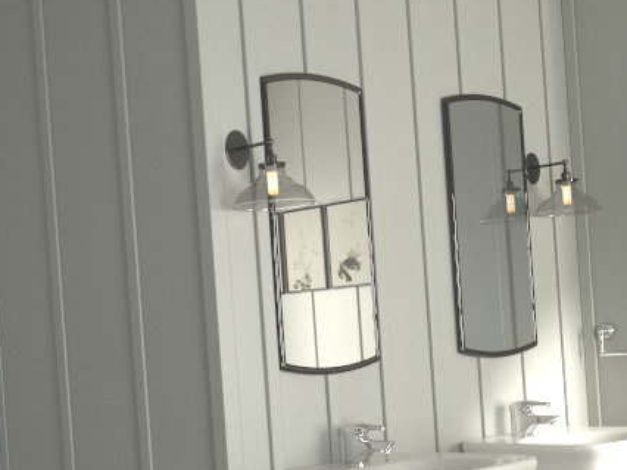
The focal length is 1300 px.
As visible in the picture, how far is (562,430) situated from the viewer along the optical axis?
445cm

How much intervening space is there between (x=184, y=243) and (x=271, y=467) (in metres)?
0.68

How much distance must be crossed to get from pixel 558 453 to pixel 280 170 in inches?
48.5

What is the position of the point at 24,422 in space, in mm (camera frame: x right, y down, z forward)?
(-960, 618, 4240)

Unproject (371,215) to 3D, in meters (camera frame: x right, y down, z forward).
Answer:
(0.18, -0.06, 4.02)

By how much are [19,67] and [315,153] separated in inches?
42.2

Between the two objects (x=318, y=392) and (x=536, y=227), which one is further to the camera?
(x=536, y=227)

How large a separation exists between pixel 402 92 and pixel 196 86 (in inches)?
33.3

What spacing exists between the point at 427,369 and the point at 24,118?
5.02ft

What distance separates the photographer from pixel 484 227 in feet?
14.4

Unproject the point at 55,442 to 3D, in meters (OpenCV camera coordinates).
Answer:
(-0.83, 0.67, 4.11)

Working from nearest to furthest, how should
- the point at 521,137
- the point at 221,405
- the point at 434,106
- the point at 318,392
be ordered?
1. the point at 221,405
2. the point at 318,392
3. the point at 434,106
4. the point at 521,137

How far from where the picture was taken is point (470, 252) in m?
4.34

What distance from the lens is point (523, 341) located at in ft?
14.8

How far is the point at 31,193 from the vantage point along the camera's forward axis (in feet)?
13.8

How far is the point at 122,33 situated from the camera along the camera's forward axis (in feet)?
12.6

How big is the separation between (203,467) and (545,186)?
1.78 m

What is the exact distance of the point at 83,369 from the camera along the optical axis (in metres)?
4.00

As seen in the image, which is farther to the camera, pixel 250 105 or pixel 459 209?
pixel 459 209

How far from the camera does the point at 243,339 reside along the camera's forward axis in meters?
3.61

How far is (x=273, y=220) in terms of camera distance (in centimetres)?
370

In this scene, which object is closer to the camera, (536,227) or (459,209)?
(459,209)

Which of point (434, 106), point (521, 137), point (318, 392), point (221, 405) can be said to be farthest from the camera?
point (521, 137)
